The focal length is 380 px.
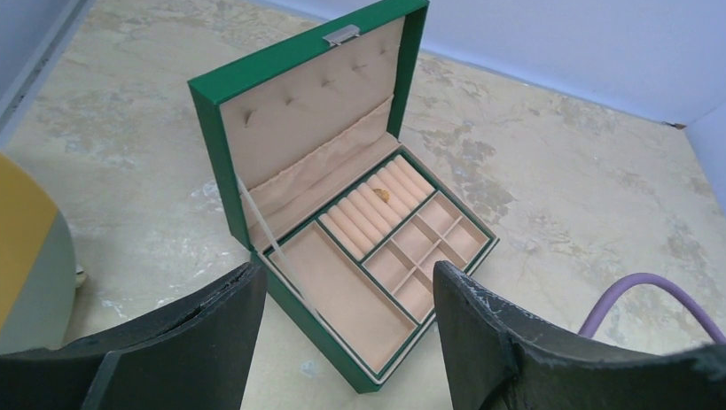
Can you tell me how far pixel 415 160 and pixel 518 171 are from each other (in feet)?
0.732

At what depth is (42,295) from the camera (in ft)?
0.913

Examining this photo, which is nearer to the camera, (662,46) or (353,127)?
(353,127)

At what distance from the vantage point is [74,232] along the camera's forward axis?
37.5cm

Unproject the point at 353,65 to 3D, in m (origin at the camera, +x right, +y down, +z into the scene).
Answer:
(-0.009, -0.126, 0.341)

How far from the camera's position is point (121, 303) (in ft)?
1.178

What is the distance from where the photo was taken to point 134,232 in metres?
0.391

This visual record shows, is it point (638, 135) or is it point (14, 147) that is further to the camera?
point (638, 135)

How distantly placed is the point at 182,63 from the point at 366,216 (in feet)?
1.078

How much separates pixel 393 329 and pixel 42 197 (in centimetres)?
30.6

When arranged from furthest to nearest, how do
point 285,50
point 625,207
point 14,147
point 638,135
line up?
point 638,135 > point 625,207 > point 14,147 > point 285,50

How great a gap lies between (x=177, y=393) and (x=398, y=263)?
34.3cm

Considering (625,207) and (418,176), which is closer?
(418,176)

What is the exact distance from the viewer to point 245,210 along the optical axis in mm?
318

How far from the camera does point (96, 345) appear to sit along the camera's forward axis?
6.8cm

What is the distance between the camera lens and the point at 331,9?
64.2cm

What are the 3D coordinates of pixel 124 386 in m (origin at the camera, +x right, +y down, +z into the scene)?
(-0.038, 0.029, 0.061)

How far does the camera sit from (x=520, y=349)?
67 millimetres

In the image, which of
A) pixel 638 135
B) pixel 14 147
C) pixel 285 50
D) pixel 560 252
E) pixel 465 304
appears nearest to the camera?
pixel 465 304

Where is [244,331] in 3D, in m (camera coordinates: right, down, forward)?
(-0.037, 0.040, 0.120)

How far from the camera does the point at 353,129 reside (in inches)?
15.67

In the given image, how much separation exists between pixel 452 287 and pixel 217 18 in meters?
0.590

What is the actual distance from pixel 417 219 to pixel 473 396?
1.131 feet
